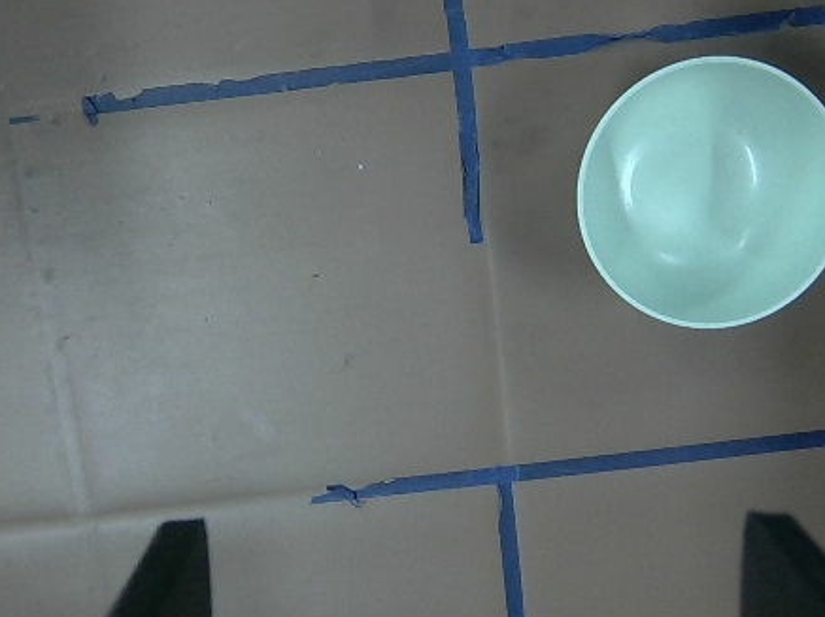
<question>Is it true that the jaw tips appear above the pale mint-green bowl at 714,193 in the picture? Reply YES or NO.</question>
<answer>NO.</answer>
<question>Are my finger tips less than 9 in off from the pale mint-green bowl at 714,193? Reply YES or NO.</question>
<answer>NO.</answer>
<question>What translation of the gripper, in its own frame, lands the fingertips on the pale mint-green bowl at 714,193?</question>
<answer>Right by 6.2 in, up by 1.7 in, forward by 12.9 in.</answer>
